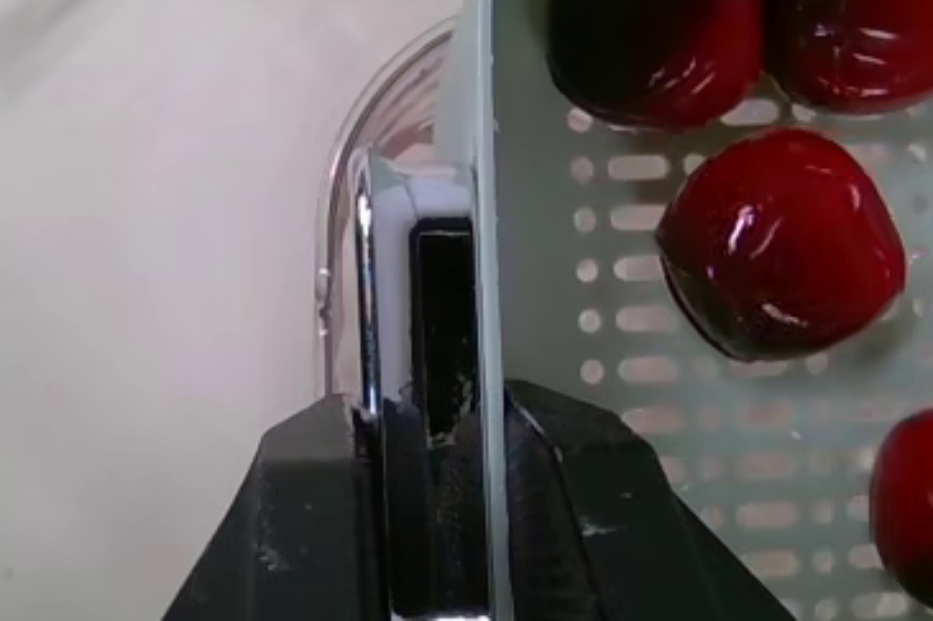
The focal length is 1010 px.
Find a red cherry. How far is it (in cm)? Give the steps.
Pixel: (655, 1)
Endpoints: (548, 15), (760, 21)
Span in the image = √((760 − 548)² + (21 − 15)²) = 212 px
Real span ≈ 2.6 cm
Depth = focal length × real span / span in the image = 1010 × 2.6 / 212 = 12.4 cm
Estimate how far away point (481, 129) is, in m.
0.09
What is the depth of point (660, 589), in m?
0.06
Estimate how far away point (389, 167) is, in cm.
8.8
